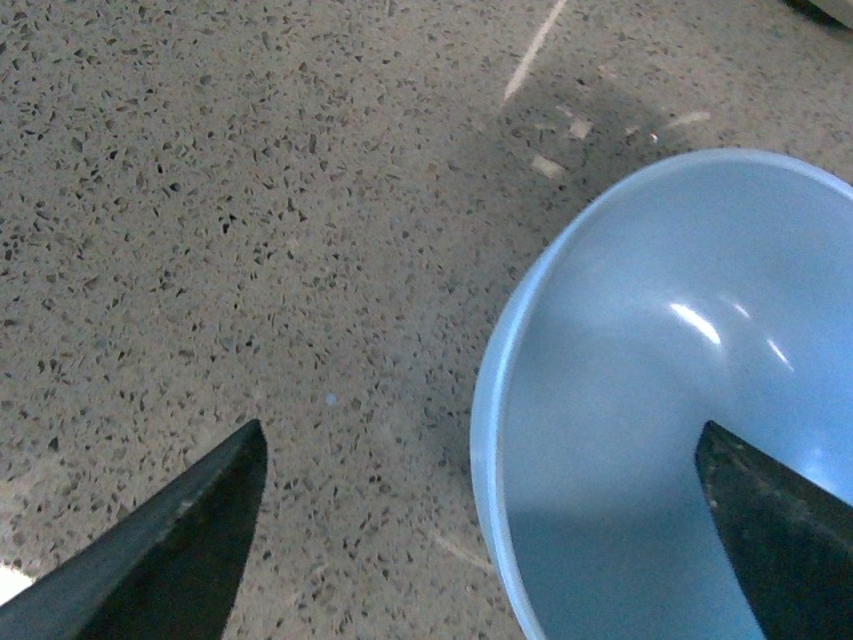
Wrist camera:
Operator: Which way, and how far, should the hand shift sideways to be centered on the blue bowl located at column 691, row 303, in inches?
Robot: 3.1 in right
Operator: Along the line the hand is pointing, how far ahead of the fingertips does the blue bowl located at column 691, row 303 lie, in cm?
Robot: 7.9 cm
